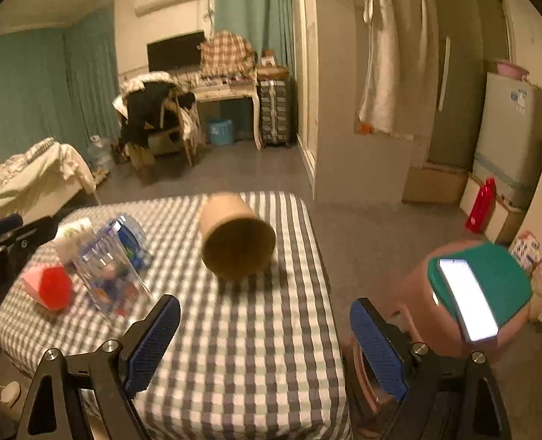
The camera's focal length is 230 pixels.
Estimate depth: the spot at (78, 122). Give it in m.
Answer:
around 2.51 m
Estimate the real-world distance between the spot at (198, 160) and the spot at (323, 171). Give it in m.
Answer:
around 1.40 m
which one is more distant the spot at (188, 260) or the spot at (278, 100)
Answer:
the spot at (278, 100)
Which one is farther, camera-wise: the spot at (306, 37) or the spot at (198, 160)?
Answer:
the spot at (198, 160)
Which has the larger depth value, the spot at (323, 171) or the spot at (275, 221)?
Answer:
the spot at (323, 171)
